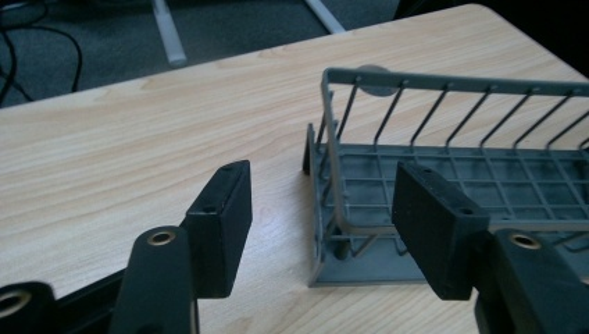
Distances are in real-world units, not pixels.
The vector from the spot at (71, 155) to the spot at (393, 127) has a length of 277 millimeters.
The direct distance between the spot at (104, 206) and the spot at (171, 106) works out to 105 millimeters.
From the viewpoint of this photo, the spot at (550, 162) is 236 millimeters away.
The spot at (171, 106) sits 274 millimeters from the camera.
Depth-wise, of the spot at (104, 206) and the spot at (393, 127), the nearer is the spot at (104, 206).
